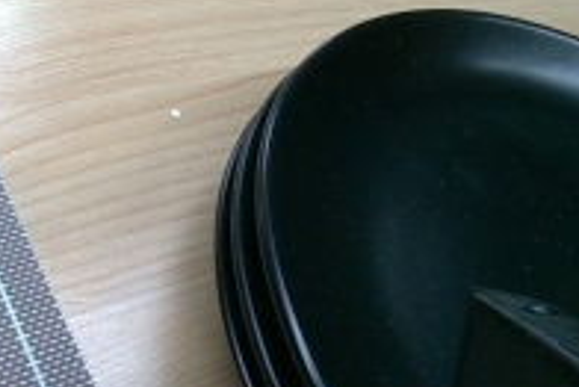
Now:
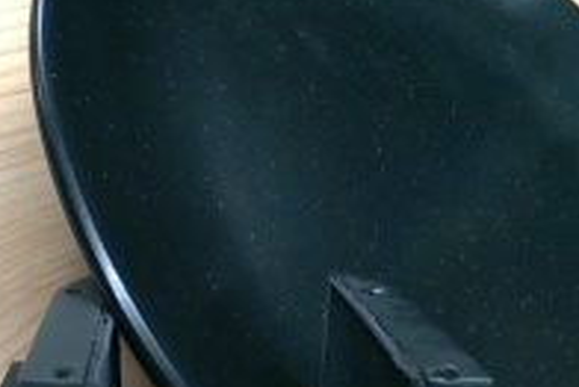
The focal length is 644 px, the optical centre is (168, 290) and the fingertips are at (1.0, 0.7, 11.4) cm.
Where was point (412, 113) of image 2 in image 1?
[560, 233]
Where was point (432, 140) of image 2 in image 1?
out of view
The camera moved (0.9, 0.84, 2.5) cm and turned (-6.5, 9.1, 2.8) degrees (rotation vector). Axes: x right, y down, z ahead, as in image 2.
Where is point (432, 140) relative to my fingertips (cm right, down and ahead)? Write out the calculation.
In image 1: out of view, so can't triangulate
Depth by eye ≈ 18.5 cm
Right of the camera = (x - centre x) * depth / focal length = (432 - 168) * 18.5 / 644 = 7.6 cm
Down from the camera = (y - centre y) * depth / focal length = (140 - 290) * 18.5 / 644 = -4.3 cm
Offset = (right, down, depth) - fingertips = (7.6, -4.3, 18.5) - (1.0, 0.7, 11.4) = (6.6, -5.0, 7.1) cm
Between the fingers? no
